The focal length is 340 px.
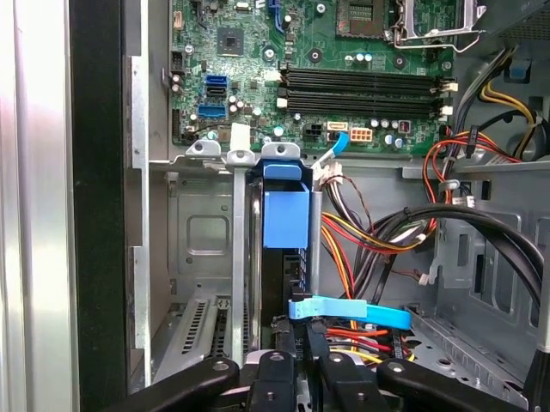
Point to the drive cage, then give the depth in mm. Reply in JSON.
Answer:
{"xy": [203, 249], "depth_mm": 312}

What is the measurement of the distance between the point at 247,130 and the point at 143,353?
159mm

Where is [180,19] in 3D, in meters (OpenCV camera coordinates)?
(-0.077, -0.156, 0.275)

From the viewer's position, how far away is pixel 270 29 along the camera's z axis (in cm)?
28.7

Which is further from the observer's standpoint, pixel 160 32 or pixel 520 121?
pixel 520 121

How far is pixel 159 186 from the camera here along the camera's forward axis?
268 mm

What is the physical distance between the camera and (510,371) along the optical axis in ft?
0.744

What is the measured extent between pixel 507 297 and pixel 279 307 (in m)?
0.216

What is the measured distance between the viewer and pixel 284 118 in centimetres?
29.3

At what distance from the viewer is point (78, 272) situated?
13.4 cm

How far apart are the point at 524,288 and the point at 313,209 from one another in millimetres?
164

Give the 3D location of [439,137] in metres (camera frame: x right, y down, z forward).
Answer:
(0.151, -0.066, 0.308)

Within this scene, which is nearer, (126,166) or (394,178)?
(126,166)

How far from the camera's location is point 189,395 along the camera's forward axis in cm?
9.6

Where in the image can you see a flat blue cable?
[348, 312]

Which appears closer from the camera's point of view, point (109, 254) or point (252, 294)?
point (109, 254)

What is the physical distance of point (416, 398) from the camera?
0.101m

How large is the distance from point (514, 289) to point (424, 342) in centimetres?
7.8

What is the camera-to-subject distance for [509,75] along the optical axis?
1.050ft

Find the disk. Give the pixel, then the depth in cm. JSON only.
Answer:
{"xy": [284, 214], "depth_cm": 15.7}
